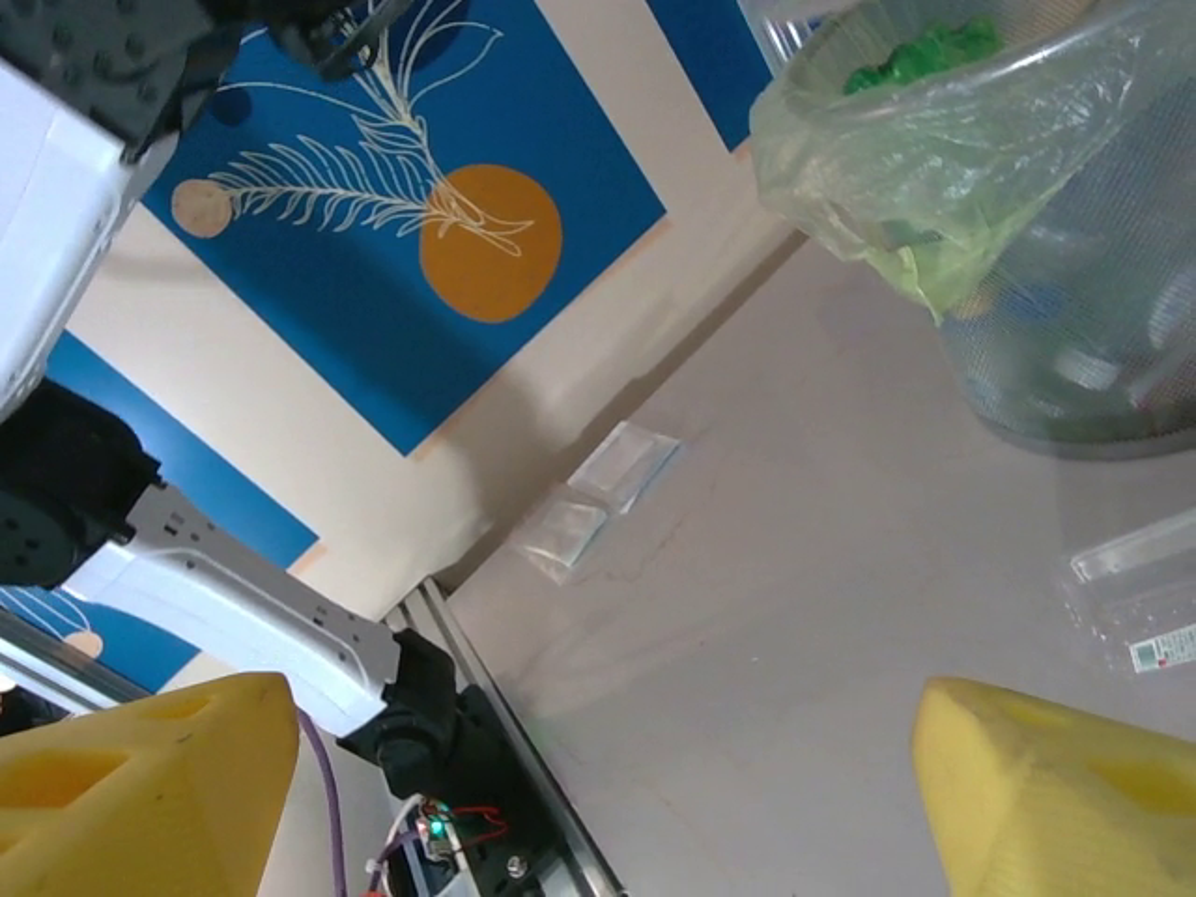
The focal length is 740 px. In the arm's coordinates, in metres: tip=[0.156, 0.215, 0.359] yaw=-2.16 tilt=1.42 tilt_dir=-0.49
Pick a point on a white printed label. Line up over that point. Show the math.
White printed label: at (1168, 649)
Going straight down, the gripper lands: below the picture
Error right in the picture ≈ 0.117 m
Error up in the picture ≈ 0.170 m
Picture right, in the arm's axes = (cos(yaw), sin(yaw)) = (cos(-2.16), sin(-2.16)) = (-0.556, -0.831)
Picture up, in the arm's axes = (-sin(yaw), cos(yaw)) = (0.831, -0.556)
Move = error right × picture right + error up × picture up = 0.117 × (-0.556, -0.831) + 0.170 × (0.831, -0.556) = (0.076, -0.192) m
Target = tip + move = (0.156, 0.215) + (0.076, -0.192) = (0.232, 0.023) m
Distance to move = √(0.076² + (-0.192)²) = 0.206 m
Lined up to begin with (within 0.02 m)? 0.206 ≥ 0.02, so no
